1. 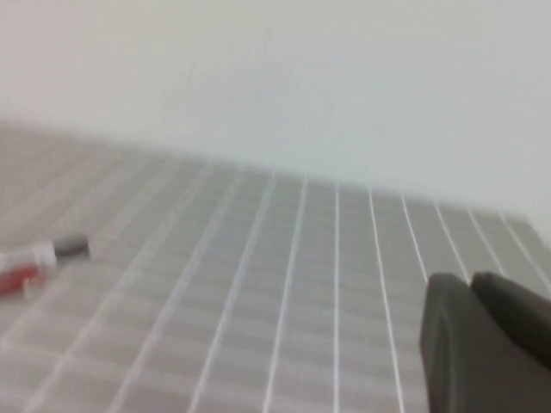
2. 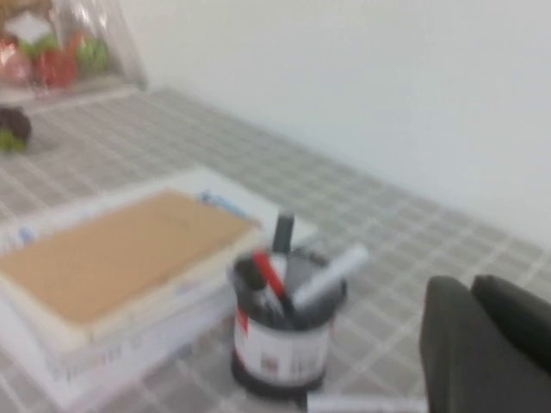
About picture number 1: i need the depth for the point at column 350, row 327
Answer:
Depth: 436 mm.
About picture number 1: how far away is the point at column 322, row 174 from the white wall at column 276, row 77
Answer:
138 mm
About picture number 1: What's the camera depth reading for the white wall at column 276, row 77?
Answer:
Somewhere near 628 mm.
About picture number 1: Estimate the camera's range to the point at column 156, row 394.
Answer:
Looks like 338 mm.
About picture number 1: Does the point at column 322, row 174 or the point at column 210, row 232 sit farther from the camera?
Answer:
That's the point at column 322, row 174.
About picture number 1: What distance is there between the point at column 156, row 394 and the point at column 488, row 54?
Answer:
I'd say 491 mm.
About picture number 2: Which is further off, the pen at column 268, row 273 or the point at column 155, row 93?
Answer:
The point at column 155, row 93 is the farther one.
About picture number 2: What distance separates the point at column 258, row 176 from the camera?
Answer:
Approximately 777 mm.
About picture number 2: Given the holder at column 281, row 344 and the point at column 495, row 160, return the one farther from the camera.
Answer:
the point at column 495, row 160
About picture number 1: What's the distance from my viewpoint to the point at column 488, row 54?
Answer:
Approximately 577 mm.
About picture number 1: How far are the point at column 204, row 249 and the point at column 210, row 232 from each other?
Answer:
About 36 mm apart.
